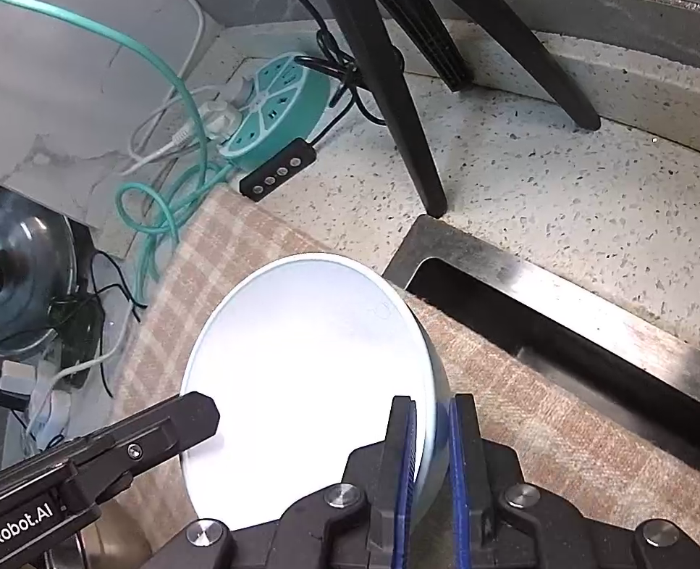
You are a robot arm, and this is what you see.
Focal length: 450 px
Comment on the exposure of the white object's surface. Very bright, nearly washed out
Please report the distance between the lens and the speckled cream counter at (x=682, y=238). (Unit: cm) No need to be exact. Around 16 centimeters
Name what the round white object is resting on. A checked cloth
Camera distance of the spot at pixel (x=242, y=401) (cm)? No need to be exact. Around 17 centimeters
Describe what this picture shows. Black gripper jaws hold the rim of a round white bowl-like object on a checked cloth, with a sink, a speckled counter, a teal power strip and tangled cables around it.
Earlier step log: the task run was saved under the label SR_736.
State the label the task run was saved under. The task run was saved under the label SR_736.
